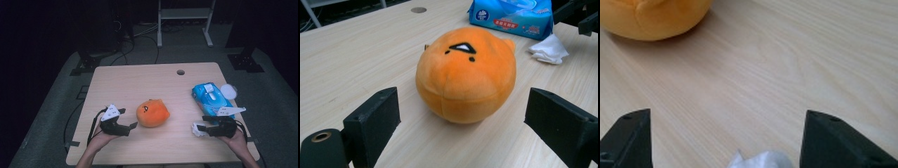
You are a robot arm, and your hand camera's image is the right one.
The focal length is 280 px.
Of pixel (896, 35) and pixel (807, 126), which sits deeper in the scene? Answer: Pixel (896, 35)
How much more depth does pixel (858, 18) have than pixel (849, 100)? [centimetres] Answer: About 6.0cm
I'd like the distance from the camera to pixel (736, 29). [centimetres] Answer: About 27.2cm
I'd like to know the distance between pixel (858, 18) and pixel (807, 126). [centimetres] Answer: About 19.3cm
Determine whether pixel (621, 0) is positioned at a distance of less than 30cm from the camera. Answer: Yep
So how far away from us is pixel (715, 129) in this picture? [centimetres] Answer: About 19.7cm
